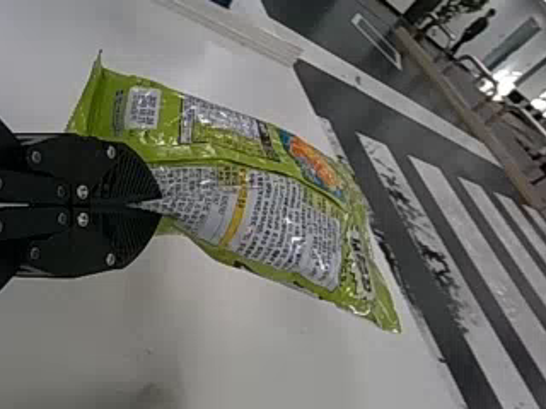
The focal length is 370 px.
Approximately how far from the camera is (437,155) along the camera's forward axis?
13.128 ft

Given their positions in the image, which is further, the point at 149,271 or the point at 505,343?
the point at 505,343

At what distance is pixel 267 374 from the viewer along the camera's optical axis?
0.334m

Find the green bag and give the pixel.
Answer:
(255, 212)

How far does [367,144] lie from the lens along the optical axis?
2970mm

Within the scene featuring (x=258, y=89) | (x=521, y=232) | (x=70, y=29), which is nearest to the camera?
(x=70, y=29)

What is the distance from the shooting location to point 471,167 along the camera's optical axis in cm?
460.0

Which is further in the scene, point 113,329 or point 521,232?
point 521,232

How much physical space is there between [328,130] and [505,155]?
15.524 ft

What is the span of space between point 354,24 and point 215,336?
6.285m

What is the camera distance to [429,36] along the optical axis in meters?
8.885

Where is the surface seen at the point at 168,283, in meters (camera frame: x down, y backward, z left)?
(0.071, -0.330, 0.093)

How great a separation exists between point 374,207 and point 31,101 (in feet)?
7.221

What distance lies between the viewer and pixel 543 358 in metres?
2.514

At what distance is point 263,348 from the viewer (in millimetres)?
348

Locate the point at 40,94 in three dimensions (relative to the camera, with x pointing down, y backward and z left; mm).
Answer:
(-113, -374, 238)

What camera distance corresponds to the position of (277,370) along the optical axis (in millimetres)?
341

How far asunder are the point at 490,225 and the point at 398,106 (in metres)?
1.653
